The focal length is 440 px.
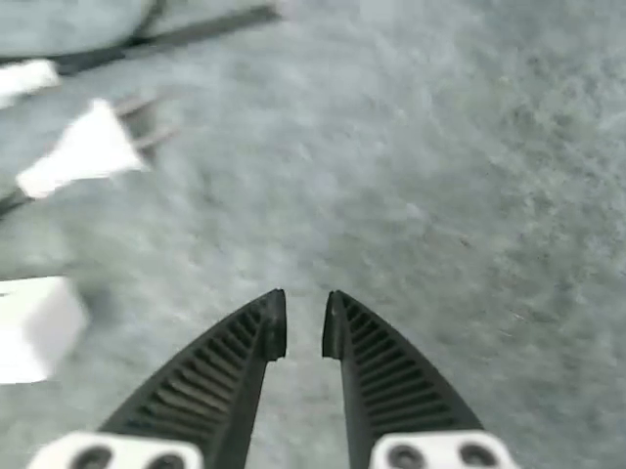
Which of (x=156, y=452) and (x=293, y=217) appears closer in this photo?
(x=156, y=452)

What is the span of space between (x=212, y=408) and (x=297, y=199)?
8.4 centimetres

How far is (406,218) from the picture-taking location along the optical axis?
5.90 inches

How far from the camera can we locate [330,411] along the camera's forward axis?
0.149m

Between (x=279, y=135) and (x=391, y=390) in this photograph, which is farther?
(x=279, y=135)

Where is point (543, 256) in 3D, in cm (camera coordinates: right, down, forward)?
(7.6, 0.9, 14.5)

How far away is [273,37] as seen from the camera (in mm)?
157

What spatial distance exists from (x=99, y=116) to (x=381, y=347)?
13.3cm

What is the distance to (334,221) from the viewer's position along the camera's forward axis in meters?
0.153

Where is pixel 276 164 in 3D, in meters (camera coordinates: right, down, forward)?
(-0.011, -0.023, 0.156)

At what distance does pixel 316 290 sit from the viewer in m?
0.152

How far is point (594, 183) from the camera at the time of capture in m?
0.145

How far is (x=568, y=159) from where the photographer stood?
0.146 meters

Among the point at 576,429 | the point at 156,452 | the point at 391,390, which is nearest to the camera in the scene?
the point at 156,452

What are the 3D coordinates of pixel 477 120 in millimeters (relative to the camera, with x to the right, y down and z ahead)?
(57, -37, 149)

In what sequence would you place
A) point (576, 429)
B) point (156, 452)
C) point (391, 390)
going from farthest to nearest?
point (576, 429)
point (391, 390)
point (156, 452)

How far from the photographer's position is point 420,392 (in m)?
0.090

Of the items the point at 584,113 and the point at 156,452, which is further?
the point at 584,113

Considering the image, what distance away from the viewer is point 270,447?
0.151 meters

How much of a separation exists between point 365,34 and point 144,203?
0.099 metres

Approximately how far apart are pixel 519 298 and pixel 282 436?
91 mm

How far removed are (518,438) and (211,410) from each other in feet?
0.366

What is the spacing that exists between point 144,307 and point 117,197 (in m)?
0.041
